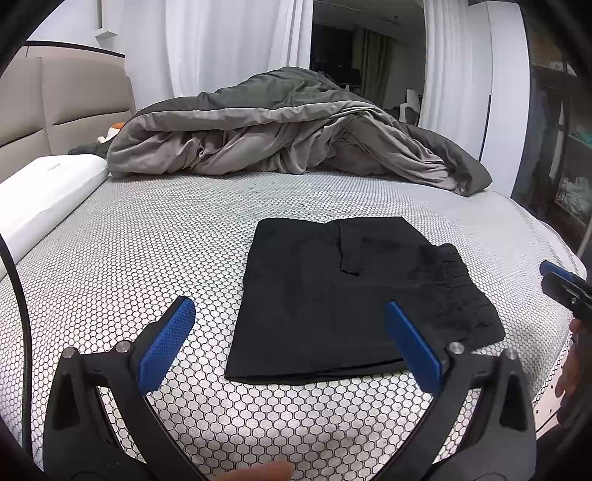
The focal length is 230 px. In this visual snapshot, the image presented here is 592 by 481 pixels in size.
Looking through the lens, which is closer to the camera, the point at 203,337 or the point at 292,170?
the point at 203,337

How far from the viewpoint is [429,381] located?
0.210 feet

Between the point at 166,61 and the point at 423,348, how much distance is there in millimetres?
2058

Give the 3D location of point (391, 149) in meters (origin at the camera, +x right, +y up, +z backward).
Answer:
(0.391, 0.335, -0.788)

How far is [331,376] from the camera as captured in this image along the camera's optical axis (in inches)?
9.10

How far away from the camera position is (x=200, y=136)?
674 mm

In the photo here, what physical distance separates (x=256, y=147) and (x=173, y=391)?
69.3 centimetres

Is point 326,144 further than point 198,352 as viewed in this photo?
Yes

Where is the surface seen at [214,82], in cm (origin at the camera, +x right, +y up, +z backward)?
(-63.7, 126.9, -151.8)

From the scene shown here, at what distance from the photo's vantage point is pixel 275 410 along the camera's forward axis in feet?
0.66

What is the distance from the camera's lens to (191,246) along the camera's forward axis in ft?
1.40

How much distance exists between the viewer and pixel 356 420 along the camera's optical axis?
0.19 m

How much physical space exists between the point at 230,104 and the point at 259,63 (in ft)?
4.71

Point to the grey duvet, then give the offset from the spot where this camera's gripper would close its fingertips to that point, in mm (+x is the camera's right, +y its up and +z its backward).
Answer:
(281, 137), offset (-32, 361, -584)

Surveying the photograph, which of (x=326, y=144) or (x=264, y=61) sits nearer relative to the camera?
(x=326, y=144)

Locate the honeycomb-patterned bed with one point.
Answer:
(148, 244)

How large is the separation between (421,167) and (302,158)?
0.53m

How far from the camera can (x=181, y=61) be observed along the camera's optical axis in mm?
1228

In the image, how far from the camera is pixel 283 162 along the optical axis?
798mm
